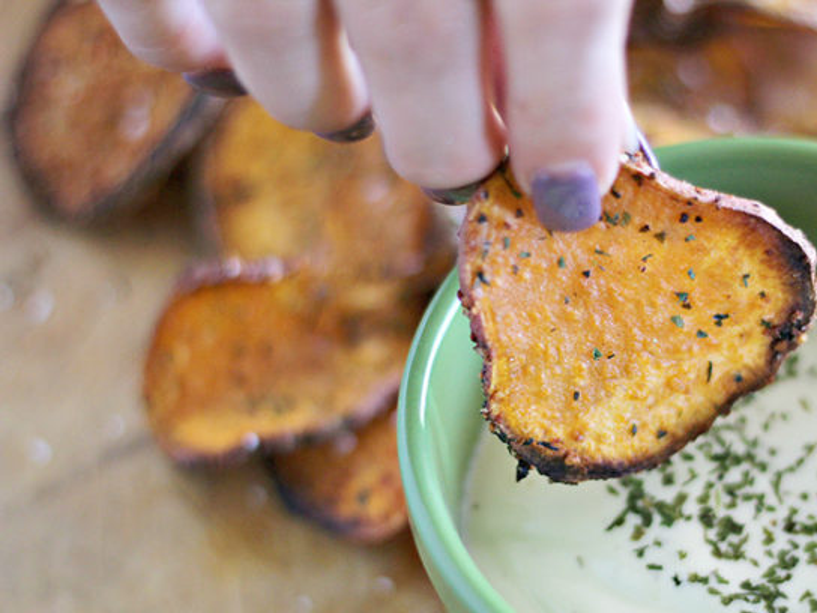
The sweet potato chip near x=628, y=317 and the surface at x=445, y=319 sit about 0.029 metres from each other.
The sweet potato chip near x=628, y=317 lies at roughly 0.226 metres from the camera.
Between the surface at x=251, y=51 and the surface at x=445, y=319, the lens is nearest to the surface at x=251, y=51.
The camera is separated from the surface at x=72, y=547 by 0.294 metres.
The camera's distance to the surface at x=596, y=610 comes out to 0.238 metres.
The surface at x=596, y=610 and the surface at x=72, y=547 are 0.106 metres apart.
